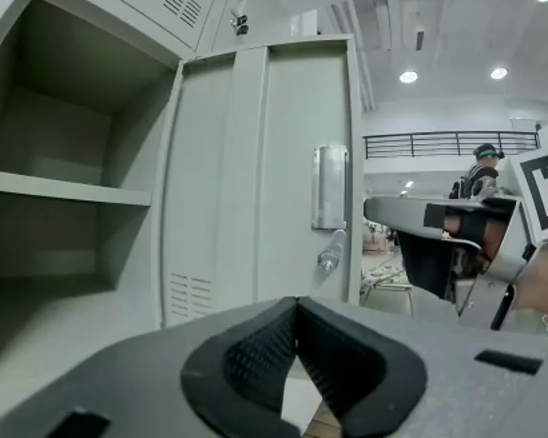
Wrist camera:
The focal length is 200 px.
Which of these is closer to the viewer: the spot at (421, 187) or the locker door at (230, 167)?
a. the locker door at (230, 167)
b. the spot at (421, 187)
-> a
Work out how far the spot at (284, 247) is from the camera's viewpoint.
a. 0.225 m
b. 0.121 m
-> a
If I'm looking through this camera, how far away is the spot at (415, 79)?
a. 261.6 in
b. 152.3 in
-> b
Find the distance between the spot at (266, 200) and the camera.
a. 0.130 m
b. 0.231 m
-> b
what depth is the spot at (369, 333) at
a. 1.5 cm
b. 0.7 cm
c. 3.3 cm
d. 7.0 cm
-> d
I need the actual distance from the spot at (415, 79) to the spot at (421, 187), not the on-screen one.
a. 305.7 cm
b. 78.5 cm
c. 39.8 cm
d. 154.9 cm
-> a
